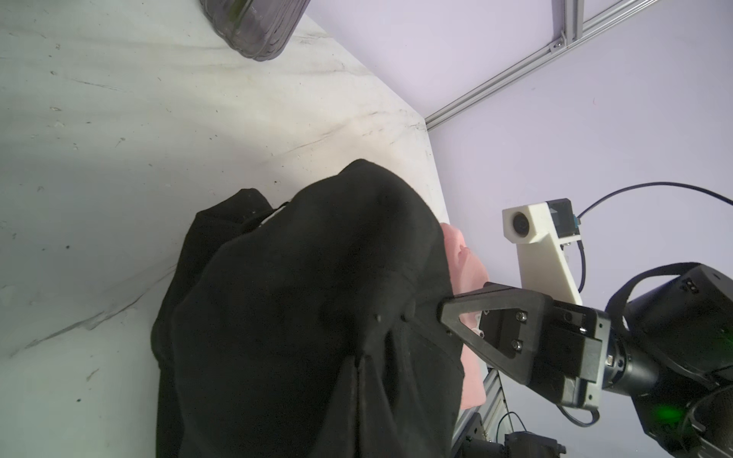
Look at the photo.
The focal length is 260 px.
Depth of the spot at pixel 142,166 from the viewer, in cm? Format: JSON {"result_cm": 20.7}
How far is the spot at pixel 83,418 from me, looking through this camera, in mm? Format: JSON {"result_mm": 151}
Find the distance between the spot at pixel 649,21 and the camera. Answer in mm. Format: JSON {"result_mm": 564}
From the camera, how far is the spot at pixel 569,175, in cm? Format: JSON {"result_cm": 64.3}
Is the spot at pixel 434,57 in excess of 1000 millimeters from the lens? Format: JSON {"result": false}
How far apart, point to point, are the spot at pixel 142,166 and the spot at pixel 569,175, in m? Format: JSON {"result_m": 0.825}
